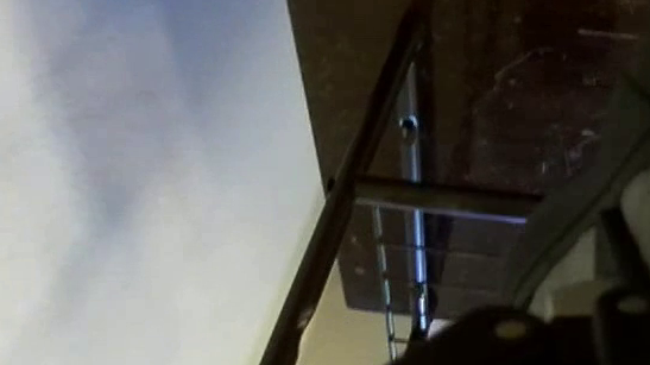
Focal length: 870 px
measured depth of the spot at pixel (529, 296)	18 cm.
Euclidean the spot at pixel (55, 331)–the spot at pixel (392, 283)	32 cm.
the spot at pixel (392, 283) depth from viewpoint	72 cm.
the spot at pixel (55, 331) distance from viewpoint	85 cm.
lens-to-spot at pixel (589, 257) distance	15 cm.
